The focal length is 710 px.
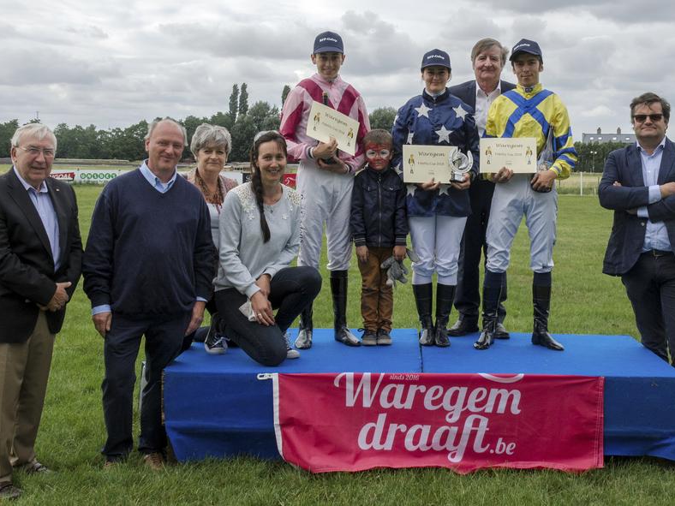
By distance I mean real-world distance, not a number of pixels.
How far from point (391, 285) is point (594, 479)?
75.0 inches

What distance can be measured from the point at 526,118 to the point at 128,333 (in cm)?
311

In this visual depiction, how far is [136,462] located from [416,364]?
182 centimetres

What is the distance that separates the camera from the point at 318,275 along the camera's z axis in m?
4.82

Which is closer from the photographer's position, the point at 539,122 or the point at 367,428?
the point at 367,428

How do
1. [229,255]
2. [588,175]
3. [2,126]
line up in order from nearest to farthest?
1. [229,255]
2. [588,175]
3. [2,126]

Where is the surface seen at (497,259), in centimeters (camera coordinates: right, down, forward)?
(118, 5, 521)

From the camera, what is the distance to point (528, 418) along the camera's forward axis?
426 centimetres

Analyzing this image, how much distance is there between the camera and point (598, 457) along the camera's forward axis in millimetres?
4204

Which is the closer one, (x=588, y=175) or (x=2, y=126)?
(x=588, y=175)

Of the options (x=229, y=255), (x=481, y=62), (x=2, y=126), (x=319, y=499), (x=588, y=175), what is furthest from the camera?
(x=2, y=126)

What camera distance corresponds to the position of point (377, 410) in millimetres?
4312

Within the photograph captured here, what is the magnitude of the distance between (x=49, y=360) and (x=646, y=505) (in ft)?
11.1

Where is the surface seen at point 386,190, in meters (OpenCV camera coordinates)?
(0.36, -0.45, 5.12)

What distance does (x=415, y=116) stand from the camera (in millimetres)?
5159

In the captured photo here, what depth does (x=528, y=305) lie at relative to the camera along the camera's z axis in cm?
911

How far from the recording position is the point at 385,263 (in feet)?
17.0

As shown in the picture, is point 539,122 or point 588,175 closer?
point 539,122

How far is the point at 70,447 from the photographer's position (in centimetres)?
466

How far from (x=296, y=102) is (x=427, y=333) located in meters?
1.97

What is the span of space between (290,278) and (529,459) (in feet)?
6.18

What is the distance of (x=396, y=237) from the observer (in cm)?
514

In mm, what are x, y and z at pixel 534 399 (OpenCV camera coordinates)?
(1178, 877, 4237)
